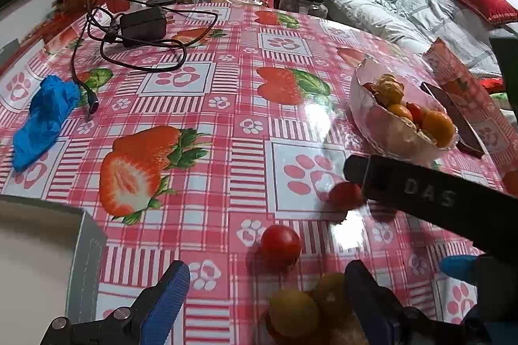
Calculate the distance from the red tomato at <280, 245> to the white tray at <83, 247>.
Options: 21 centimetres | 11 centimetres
11 centimetres
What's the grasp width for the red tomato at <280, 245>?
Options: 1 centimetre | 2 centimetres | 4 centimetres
2 centimetres
